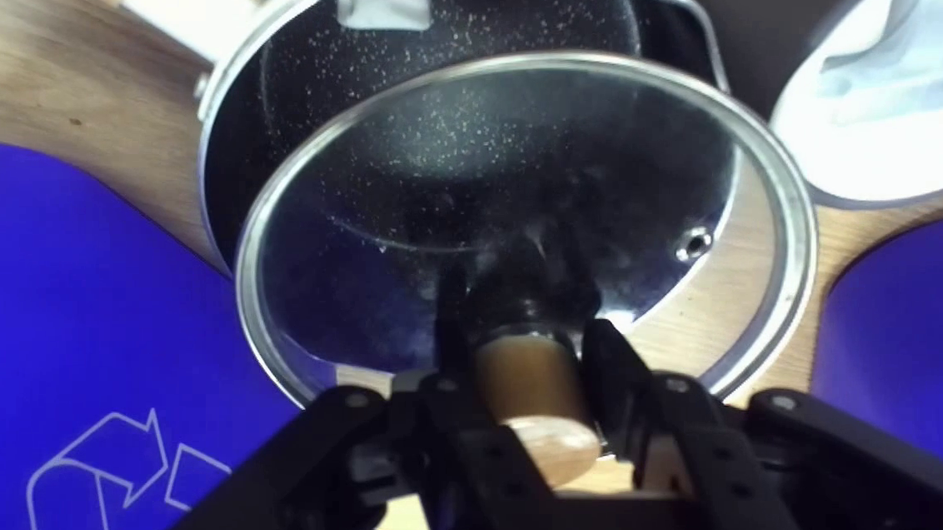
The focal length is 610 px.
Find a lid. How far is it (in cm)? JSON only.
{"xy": [598, 186], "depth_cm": 16.1}
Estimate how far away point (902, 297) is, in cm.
29.7
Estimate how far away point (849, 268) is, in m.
0.328
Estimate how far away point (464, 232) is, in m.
0.169
